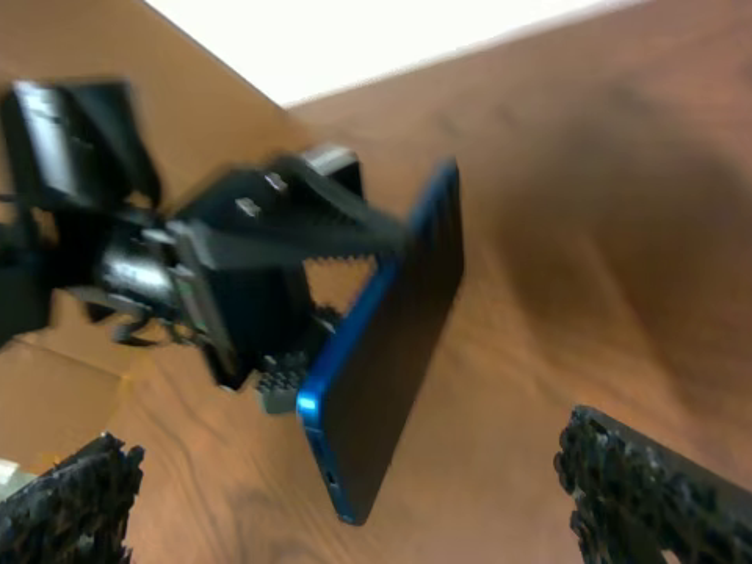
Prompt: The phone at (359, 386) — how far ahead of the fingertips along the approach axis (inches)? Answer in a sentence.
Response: Ignoring sideways offset, the phone at (359, 386) is ahead of the fingertips along the gripper's axis by 2.7 in.

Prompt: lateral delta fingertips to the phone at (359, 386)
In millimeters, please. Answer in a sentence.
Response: The TCP must translate sideways to align with the phone at (359, 386), by 11 mm right.

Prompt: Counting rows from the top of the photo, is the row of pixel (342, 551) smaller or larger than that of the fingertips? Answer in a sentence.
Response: The row number is larger for pixel (342, 551).

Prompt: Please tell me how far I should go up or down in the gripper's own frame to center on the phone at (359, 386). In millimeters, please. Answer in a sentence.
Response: The up/down move of the end effector in its own frame that lines it up with the phone at (359, 386) is 33 mm down.

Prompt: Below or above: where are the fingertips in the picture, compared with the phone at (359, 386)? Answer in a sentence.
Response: In the picture, the fingertips are below the phone at (359, 386).

